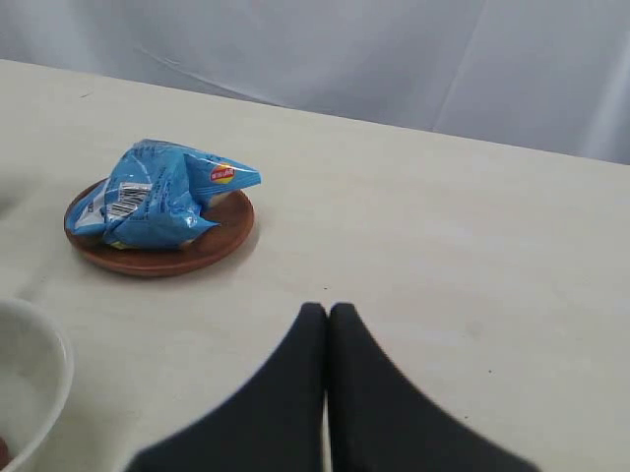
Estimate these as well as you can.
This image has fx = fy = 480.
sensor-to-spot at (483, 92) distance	785 mm
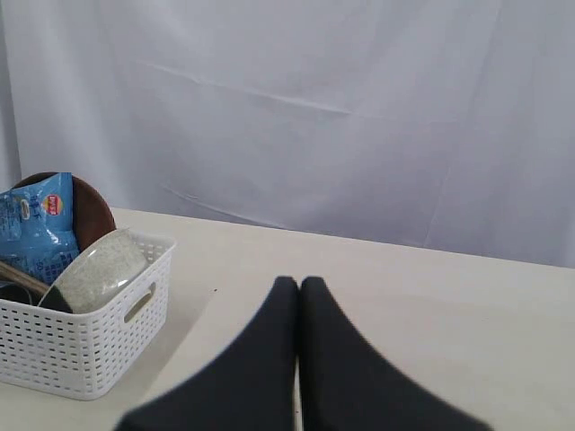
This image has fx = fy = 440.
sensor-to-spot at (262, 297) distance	516 mm
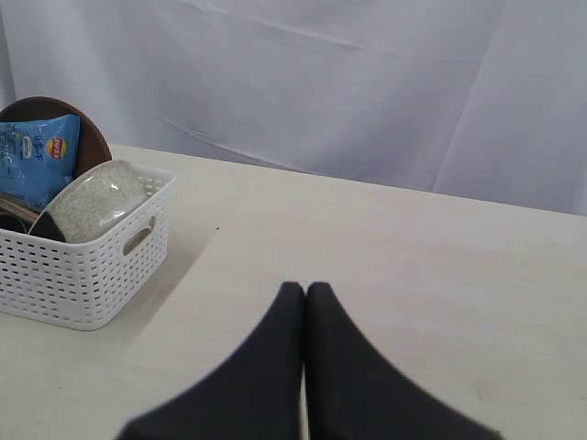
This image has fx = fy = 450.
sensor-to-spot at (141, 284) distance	424 mm
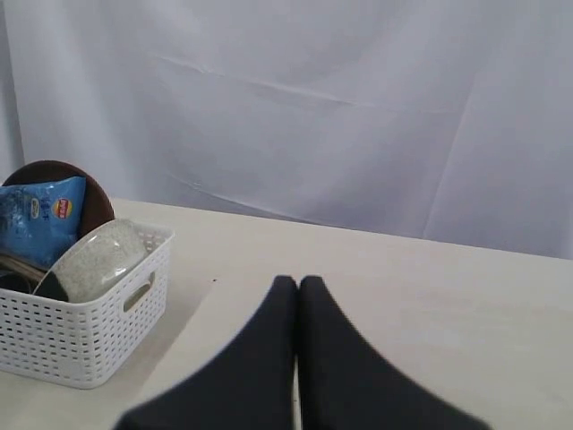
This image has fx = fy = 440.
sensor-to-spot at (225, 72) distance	829 mm
